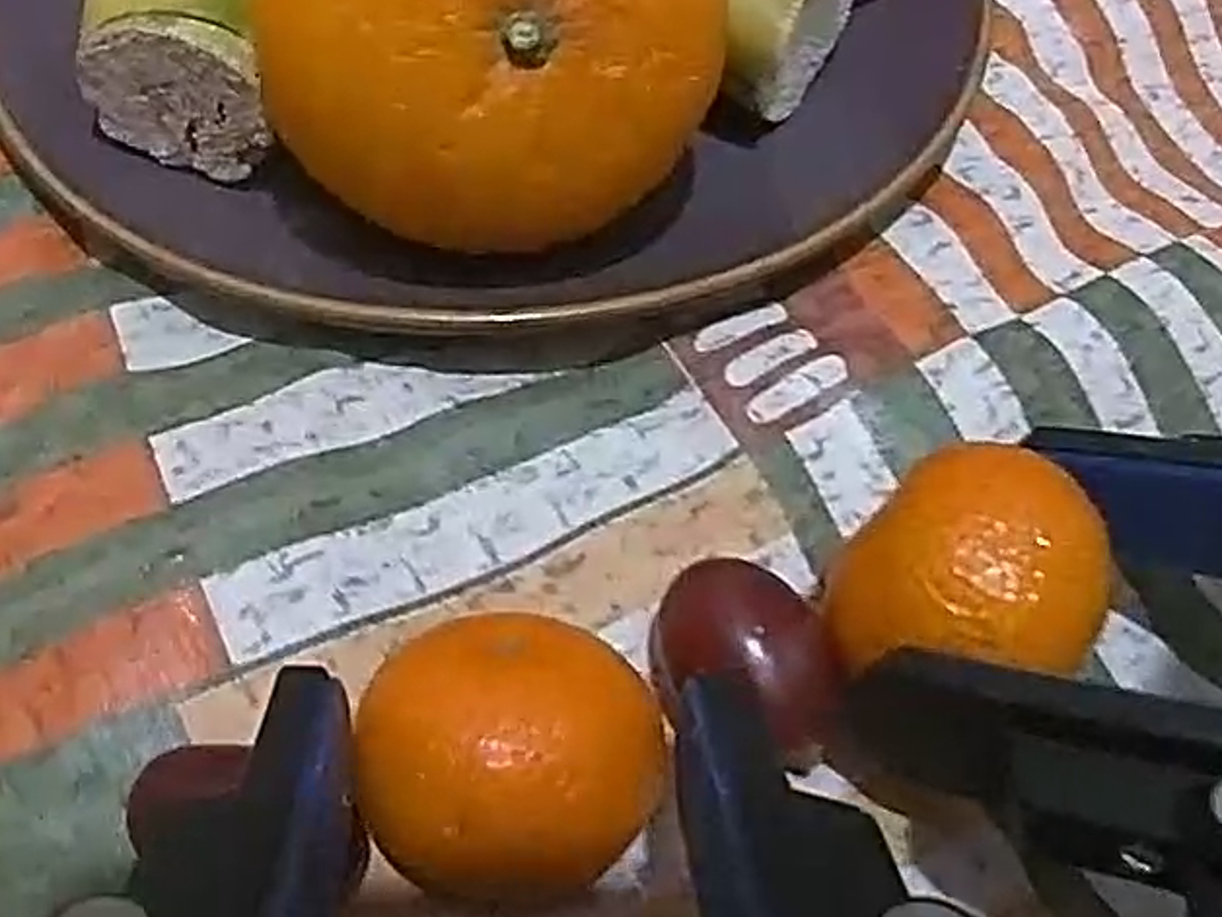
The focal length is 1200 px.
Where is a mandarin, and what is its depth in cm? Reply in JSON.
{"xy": [510, 754], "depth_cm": 11.5}
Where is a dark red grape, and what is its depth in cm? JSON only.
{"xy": [724, 627], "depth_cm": 13.7}
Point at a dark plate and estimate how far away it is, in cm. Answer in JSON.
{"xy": [831, 195], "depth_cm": 18.2}
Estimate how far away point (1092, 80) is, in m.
0.226
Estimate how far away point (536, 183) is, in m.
0.154
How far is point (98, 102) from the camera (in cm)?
17.8
